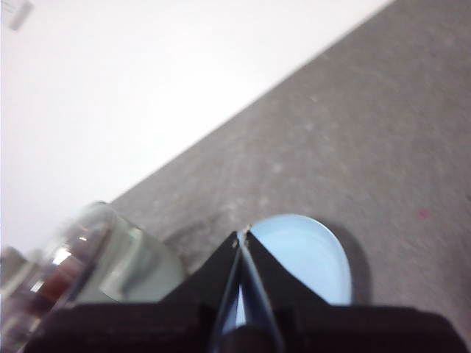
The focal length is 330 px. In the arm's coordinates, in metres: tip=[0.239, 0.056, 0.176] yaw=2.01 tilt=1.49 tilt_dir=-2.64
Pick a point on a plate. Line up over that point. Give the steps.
Plate: at (316, 254)
Spot straight below the gripper: below the image
Error right in the image ≈ -0.019 m
Error up in the image ≈ 0.149 m
Image right, in the arm's axes = (cos(yaw), sin(yaw)) = (cos(2.01), sin(2.01)) = (-0.425, 0.905)
Image up, in the arm's axes = (-sin(yaw), cos(yaw)) = (-0.905, -0.425)
Move = error right × image right + error up × image up = -0.019 × (-0.425, 0.905) + 0.149 × (-0.905, -0.425) = (-0.127, -0.081) m
Goal = tip + move = (0.239, 0.056) + (-0.127, -0.081) = (0.112, -0.025) m
Distance to move = √((-0.127)² + (-0.081)²) = 0.151 m
Lined up to begin with (within 0.02 m)? 0.151 ≥ 0.02, so no
